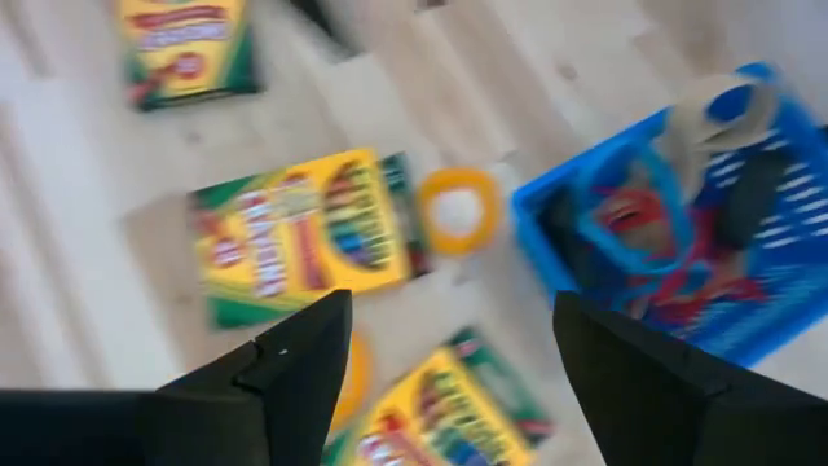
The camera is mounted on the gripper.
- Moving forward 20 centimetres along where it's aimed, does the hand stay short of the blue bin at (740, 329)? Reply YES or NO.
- NO
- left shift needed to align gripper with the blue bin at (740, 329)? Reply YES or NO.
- NO
